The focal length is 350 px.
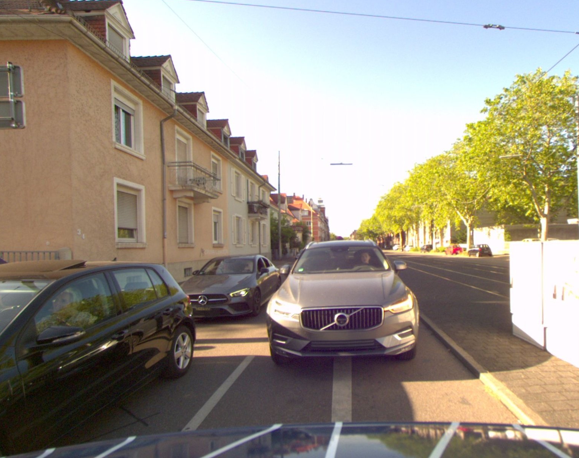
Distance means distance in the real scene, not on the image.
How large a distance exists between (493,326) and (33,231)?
1155 cm

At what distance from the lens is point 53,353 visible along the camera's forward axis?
10.3 feet

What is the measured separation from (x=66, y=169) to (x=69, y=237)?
182 cm

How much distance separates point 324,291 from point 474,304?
214 inches

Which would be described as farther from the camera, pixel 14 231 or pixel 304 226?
pixel 304 226

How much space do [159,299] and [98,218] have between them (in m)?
8.02

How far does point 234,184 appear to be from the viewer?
954 inches

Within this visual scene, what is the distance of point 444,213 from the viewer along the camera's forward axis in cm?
4761

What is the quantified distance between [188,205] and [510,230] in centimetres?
3952

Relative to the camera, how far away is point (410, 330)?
12.2ft

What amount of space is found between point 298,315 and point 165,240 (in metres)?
12.1

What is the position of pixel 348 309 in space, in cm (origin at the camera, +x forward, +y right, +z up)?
(389, 71, -93)

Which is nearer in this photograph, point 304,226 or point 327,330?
point 327,330

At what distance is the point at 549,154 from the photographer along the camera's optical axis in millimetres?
26319

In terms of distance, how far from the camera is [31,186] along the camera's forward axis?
10409mm

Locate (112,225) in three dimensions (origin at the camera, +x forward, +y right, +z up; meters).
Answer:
(11.94, -5.45, 0.08)

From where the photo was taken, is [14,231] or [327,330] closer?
[327,330]

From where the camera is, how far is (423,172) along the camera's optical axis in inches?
1866

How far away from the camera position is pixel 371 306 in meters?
3.87

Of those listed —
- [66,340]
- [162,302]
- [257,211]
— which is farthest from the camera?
[257,211]

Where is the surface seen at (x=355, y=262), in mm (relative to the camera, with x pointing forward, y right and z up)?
(5942, 1195, -594)

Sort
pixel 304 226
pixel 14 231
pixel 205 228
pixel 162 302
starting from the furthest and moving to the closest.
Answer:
pixel 304 226 > pixel 205 228 > pixel 14 231 > pixel 162 302

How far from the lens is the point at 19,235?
10.4 m
